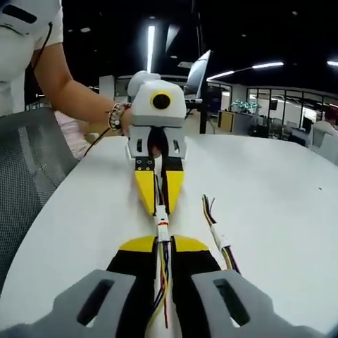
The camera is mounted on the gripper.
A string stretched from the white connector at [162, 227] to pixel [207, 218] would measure 7.1 centimeters.
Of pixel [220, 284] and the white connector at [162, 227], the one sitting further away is the white connector at [162, 227].
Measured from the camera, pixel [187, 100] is 57.9 centimeters away.
